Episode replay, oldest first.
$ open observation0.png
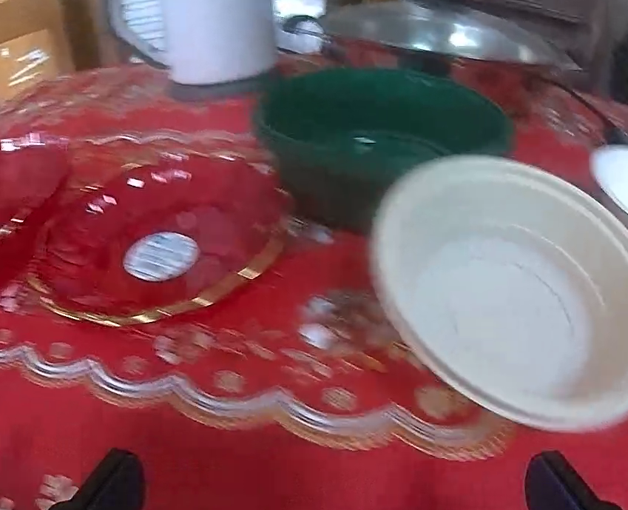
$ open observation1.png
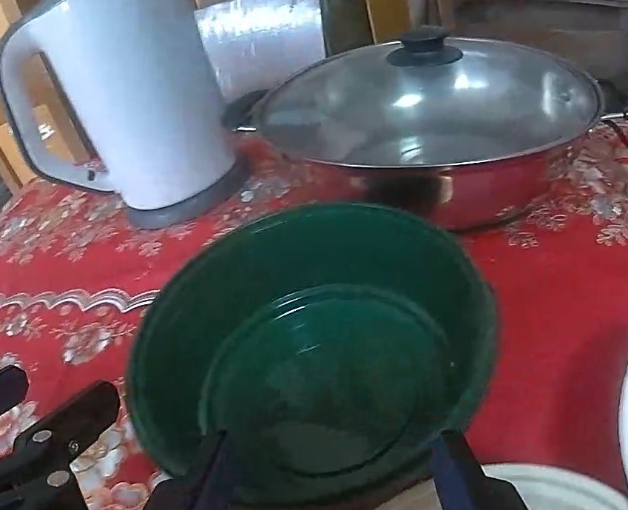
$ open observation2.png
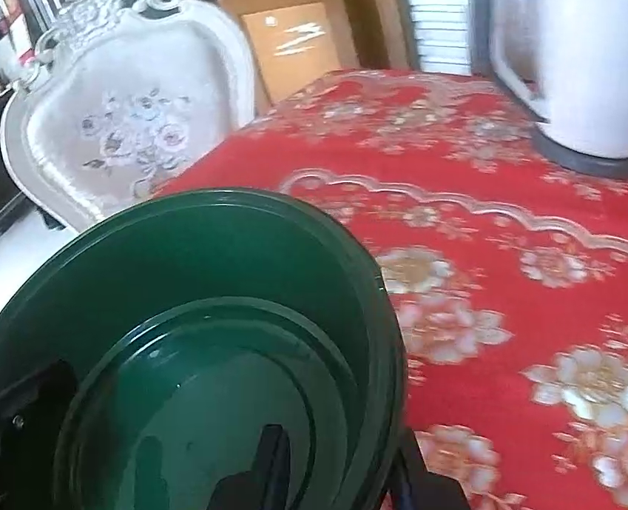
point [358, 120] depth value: 21.5 inches
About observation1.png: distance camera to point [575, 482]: 5.0 inches
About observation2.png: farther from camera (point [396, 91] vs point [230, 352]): point [396, 91]
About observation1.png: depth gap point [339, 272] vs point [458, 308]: 2.6 inches
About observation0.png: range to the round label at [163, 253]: 10.8 inches
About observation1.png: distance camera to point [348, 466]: 8.0 inches
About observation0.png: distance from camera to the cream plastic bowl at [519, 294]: 9.1 inches
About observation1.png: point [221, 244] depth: 10.3 inches
